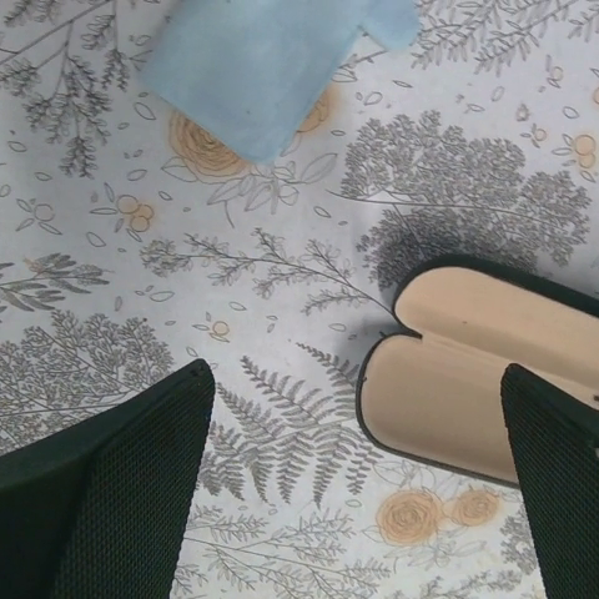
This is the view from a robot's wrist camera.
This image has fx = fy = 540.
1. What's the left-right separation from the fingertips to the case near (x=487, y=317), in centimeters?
right 6.1 cm
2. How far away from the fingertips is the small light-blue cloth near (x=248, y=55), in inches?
6.2 in
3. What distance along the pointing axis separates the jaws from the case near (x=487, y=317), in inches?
3.2 in
